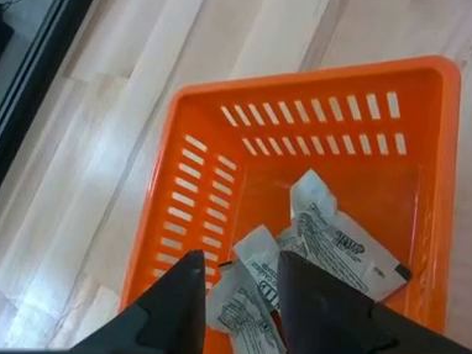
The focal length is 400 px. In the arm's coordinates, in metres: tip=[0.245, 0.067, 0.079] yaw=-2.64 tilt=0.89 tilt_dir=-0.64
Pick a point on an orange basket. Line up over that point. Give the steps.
Orange basket: pixel (357, 122)
Spot straight below the gripper: (317, 312)
Error right in the image ≈ 0.034 m
Error up in the image ≈ 0.066 m
Image right, in the arm's axes = (cos(yaw), sin(yaw)) = (cos(-2.64), sin(-2.64)) = (-0.877, -0.481)
Image up, in the arm's axes = (-sin(yaw), cos(yaw)) = (0.481, -0.877)
Move = error right × image right + error up × image up = 0.034 × (-0.877, -0.481) + 0.066 × (0.481, -0.877) = (0.002, -0.074) m
Goal = tip + move = (0.245, 0.067) + (0.002, -0.074) = (0.247, -0.007) m
Length of the move = √(0.002² + (-0.074)²) = 0.074 m
Lined up to begin with (within 0.02 m)? 0.074 ≥ 0.02, so no
